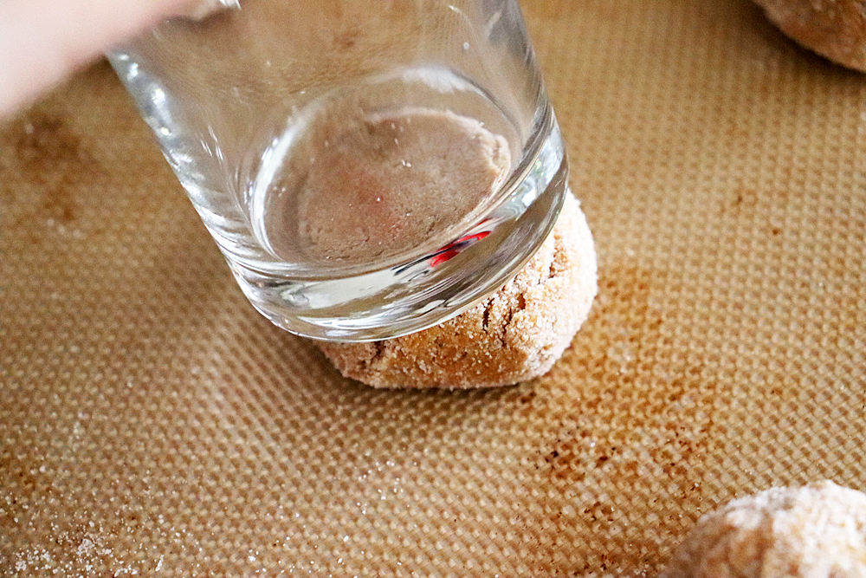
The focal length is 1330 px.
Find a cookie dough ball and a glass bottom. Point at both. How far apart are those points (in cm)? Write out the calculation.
Cookie dough ball: pixel (493, 323), depth ≈ 22.0 cm
Glass bottom: pixel (423, 275), depth ≈ 20.0 cm
Gap across the image ≈ 1.4 cm
Depth gap = 22.0 - 20.0 = 2.0 cm
Total distance = √(gap across the image² + depth gap²) = √(1.4² + 2.0²) = 2.4 cm
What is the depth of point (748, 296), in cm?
23.6
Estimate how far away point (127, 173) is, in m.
0.274
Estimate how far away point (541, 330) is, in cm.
22.2
